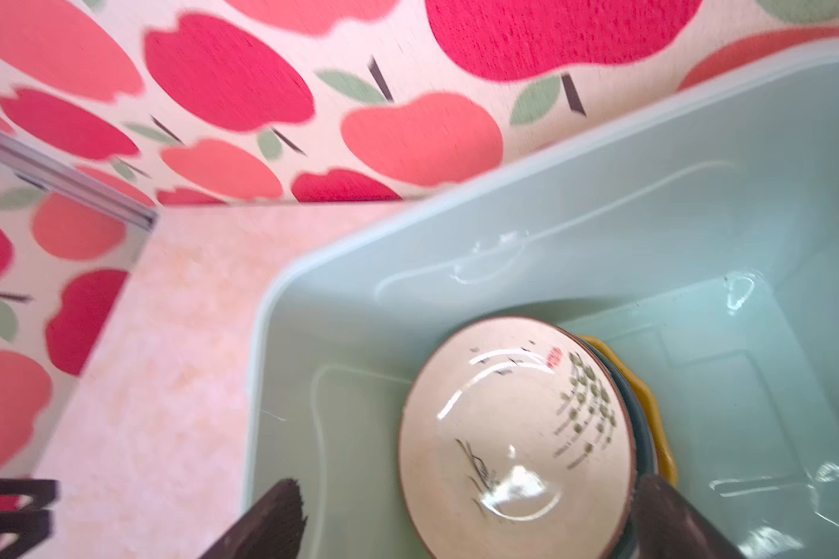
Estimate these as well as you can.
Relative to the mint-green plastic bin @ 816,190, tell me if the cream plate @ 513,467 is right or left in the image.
left
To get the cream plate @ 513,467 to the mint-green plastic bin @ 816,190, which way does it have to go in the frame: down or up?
up
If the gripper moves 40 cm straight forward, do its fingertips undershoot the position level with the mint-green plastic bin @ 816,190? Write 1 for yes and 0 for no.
0
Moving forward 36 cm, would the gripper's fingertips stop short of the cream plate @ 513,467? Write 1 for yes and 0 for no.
0
